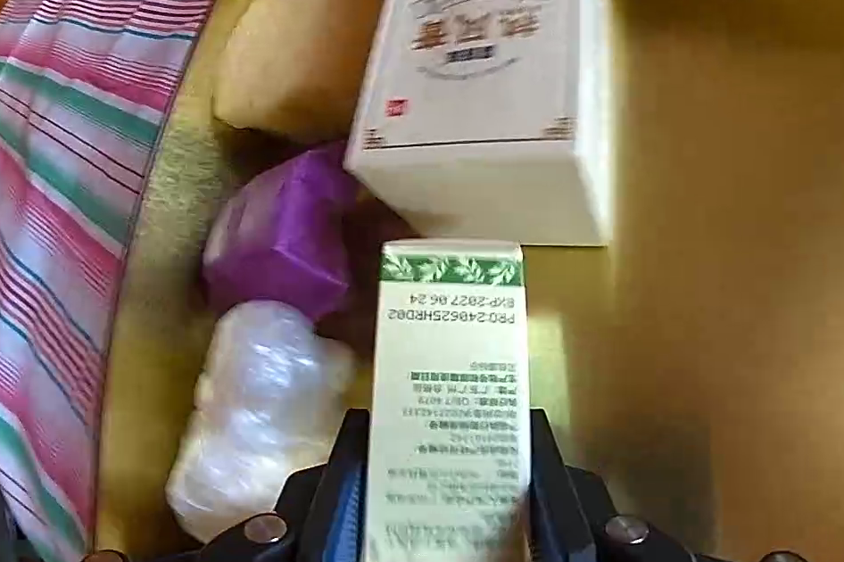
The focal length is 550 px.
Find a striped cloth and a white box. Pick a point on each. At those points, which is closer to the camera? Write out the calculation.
Striped cloth: at (52, 131), depth: about 26.0 cm
White box: at (448, 454), depth: about 9.1 cm
Depths: 9.1 < 26.0
Answer: white box
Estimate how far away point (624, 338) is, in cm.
13.4
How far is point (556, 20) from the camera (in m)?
0.106
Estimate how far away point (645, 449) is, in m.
0.125
